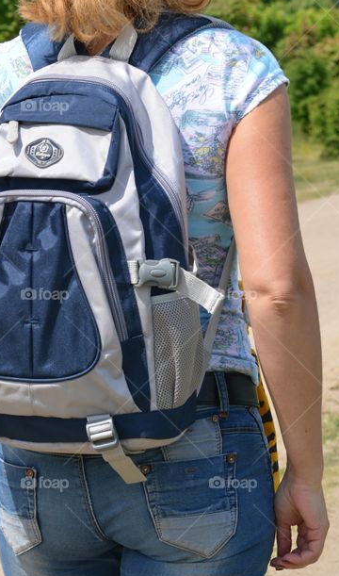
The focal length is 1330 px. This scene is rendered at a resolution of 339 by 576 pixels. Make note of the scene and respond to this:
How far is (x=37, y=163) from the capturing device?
1.74m

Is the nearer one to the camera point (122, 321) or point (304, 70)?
point (122, 321)

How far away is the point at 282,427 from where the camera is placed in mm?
1965

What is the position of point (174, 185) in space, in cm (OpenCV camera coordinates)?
(1, -14, 176)

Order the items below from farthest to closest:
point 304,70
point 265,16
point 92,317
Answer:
point 265,16
point 304,70
point 92,317

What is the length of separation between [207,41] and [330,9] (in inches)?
1362

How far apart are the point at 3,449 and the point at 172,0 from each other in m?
0.68

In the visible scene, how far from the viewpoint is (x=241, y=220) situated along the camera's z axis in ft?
5.91

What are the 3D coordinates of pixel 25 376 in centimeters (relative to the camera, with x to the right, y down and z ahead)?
(-19, 12, 175)

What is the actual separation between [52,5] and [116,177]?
31 cm

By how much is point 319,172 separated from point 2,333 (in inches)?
704

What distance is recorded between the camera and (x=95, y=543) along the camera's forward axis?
6.18 ft

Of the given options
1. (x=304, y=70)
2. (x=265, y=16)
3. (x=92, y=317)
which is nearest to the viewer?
(x=92, y=317)

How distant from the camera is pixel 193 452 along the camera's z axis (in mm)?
1825

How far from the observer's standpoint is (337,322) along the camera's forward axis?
903cm

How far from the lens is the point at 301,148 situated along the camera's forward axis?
2344 cm

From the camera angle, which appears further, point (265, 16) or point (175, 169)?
point (265, 16)

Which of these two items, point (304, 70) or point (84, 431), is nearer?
point (84, 431)

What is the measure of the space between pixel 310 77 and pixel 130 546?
76.0ft

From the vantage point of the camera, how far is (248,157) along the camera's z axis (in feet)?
5.87

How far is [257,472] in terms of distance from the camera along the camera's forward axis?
187 cm

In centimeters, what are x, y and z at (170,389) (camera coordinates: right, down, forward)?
(0, 13, 176)

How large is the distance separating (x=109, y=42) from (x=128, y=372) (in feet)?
1.55
